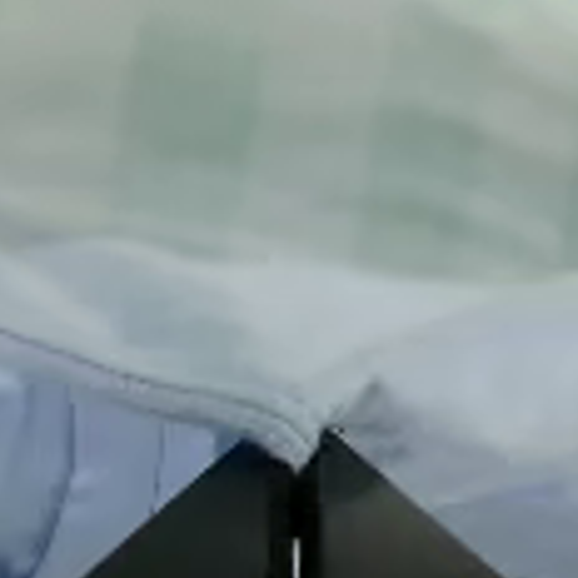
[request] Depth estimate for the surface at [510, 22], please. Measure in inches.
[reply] 15.0 inches
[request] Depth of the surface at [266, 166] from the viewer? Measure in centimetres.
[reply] 33.6 centimetres
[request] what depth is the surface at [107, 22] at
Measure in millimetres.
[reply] 317 millimetres
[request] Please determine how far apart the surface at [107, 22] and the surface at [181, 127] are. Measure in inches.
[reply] 1.3 inches
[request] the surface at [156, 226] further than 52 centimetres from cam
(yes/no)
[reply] No
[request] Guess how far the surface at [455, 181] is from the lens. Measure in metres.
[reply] 0.366 metres
